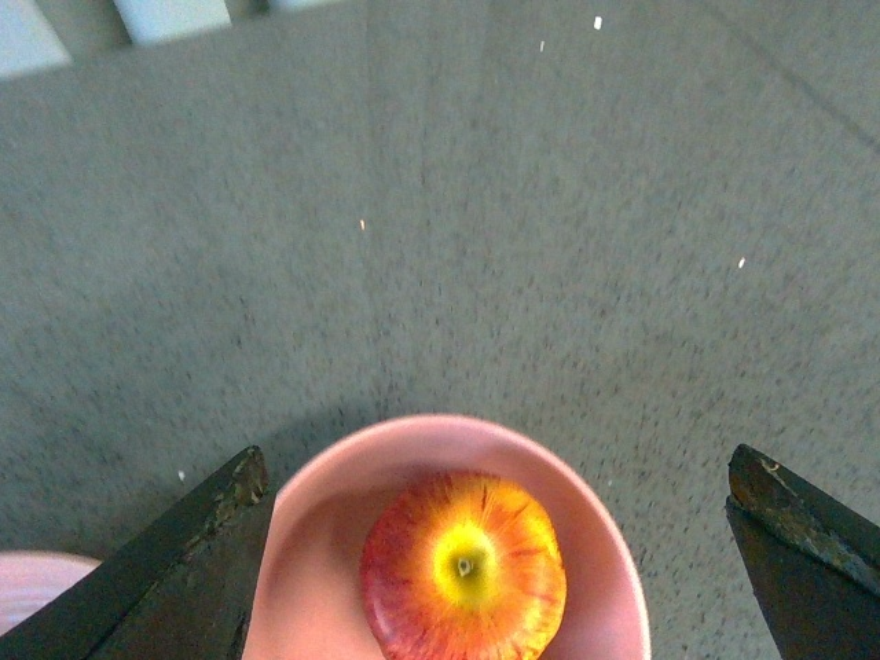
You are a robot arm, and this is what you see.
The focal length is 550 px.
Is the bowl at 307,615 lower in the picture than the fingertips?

Yes.

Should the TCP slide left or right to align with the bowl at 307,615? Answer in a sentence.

Relative to the end effector, the bowl at 307,615 falls on the left.

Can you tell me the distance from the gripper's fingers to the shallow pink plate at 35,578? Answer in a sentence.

The straight-line distance between the gripper tips and the shallow pink plate at 35,578 is 19.0 centimetres.

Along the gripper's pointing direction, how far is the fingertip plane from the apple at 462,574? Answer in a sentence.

The fingertips would draw even with the apple at 462,574 after a forward move of 3.1 centimetres.

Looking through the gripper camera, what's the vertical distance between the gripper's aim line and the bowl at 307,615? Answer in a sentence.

Relative to where the jaws point in the wrist view, the bowl at 307,615 is 11.7 centimetres down.

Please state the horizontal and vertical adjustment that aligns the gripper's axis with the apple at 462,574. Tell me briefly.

Go 0.2 centimetres to the left and 7.6 centimetres down.

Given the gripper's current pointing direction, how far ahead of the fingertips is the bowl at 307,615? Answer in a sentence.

Along where the gripper points, the separation between its tips and the bowl at 307,615 is 4.4 centimetres.

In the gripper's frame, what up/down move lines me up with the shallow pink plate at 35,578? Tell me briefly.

Go 10.2 centimetres down.

